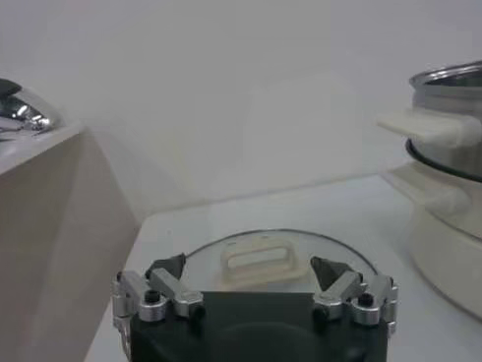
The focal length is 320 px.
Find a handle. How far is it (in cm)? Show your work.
Pixel: (447, 130)
Endpoints: (379, 119), (481, 135)
Span in pixels = √((481 - 379)² + (135 - 119)²) = 103 px
Real span ≈ 8.8 cm
Distance from the camera = focal length · real span / span in pixels = 320 · 8.8 / 103 = 27.3 cm
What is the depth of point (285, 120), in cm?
61.3
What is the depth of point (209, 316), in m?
0.146
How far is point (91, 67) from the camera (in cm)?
56.6
